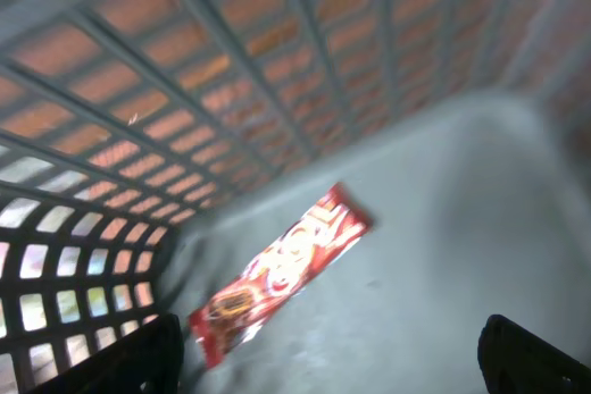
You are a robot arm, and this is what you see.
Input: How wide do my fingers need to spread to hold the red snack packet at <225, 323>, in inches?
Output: 1.8 in.
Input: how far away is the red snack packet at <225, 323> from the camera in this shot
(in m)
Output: 0.293 m.
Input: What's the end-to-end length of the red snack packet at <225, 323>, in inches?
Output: 6.6 in.
